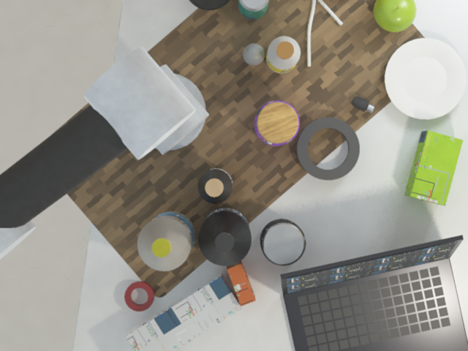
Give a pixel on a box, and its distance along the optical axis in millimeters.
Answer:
(433,167), 2120 millimeters

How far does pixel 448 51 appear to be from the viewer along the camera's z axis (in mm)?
2177

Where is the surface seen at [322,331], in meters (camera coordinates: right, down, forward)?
(0.162, 0.286, 2.188)

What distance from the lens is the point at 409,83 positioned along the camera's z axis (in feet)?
7.183

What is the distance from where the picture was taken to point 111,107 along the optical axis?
1.618 metres

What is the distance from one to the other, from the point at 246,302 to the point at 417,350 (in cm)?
33.5

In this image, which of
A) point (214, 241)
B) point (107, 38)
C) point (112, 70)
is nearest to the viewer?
point (112, 70)

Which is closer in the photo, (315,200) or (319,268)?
(319,268)

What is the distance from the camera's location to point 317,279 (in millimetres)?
2094

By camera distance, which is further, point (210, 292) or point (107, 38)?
point (107, 38)

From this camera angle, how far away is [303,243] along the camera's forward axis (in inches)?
82.71

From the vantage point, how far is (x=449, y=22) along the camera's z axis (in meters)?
2.192

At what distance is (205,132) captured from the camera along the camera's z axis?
2.195 metres

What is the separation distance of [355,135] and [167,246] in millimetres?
469

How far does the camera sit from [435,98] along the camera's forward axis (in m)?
2.190

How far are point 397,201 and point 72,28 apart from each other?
1127 mm

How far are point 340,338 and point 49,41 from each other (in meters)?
1.204

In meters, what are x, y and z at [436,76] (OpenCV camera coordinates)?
(0.371, -0.181, 2.189)
